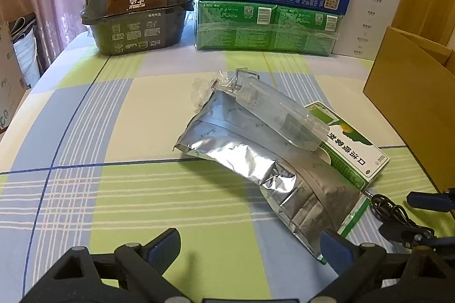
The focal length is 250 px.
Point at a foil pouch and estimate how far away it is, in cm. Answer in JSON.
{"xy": [312, 198], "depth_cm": 19.3}
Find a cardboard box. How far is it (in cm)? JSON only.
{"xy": [373, 4], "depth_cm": 37.3}
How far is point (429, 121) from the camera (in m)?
0.257
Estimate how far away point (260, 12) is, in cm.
35.7
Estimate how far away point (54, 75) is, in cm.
32.3
